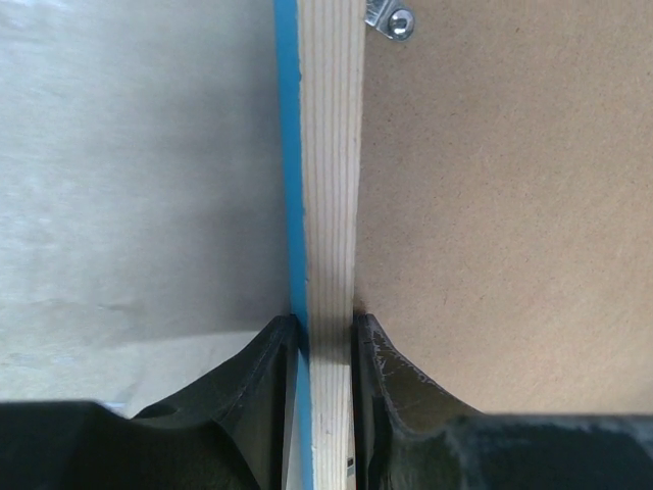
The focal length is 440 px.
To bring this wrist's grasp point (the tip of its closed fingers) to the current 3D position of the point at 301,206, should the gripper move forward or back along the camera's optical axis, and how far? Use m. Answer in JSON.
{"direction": "back", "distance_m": 0.034}

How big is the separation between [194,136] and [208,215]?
0.023m

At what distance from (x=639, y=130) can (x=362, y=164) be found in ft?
0.344

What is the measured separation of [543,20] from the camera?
119 mm

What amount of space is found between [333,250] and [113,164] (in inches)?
2.32

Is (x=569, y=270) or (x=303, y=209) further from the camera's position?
(x=569, y=270)

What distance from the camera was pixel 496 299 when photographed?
0.173 meters

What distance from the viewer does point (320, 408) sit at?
0.155 meters

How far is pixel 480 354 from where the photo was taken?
7.52 inches

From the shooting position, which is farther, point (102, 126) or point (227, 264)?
point (227, 264)

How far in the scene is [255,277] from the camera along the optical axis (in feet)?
0.459

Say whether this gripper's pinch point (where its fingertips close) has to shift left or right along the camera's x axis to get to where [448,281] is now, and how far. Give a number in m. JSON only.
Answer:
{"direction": "right", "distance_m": 0.045}

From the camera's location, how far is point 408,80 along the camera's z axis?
0.116 m

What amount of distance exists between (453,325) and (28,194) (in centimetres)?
14.5

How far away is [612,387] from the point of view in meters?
0.253

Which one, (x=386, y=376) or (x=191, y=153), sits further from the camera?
(x=191, y=153)

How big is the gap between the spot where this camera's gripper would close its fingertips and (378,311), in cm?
2.0

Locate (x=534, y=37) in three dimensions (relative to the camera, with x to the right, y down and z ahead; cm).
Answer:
(5.9, -5.9, 12.0)

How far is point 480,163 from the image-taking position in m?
0.136

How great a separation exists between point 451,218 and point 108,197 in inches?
3.98

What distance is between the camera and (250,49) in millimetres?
105

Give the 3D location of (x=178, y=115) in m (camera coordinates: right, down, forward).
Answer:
(-0.036, -0.031, 0.107)

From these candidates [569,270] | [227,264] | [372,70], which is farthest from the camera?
[569,270]

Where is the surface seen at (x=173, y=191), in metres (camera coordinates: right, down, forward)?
(-0.040, -0.014, 0.117)

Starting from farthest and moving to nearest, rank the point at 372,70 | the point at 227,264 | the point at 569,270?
the point at 569,270 → the point at 227,264 → the point at 372,70

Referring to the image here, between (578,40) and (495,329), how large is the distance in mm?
113

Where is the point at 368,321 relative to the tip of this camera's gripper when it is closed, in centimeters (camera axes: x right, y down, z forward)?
(1.3, -0.4, -1.7)
